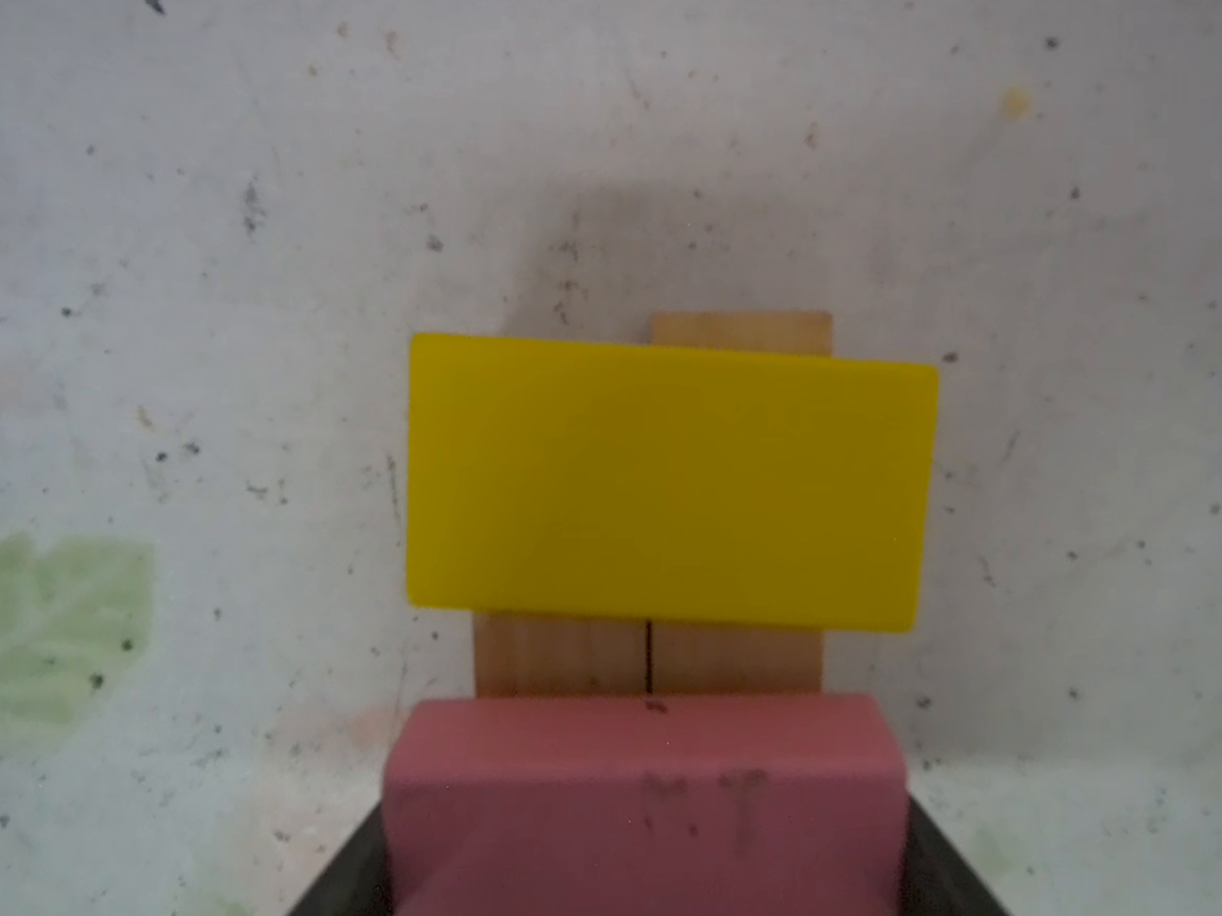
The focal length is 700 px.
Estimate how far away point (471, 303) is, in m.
0.11
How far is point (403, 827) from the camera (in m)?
0.08
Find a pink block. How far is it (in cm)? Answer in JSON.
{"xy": [615, 836], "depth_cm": 8.1}
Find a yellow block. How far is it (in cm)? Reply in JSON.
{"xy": [629, 481], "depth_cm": 8.0}
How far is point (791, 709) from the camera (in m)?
0.09
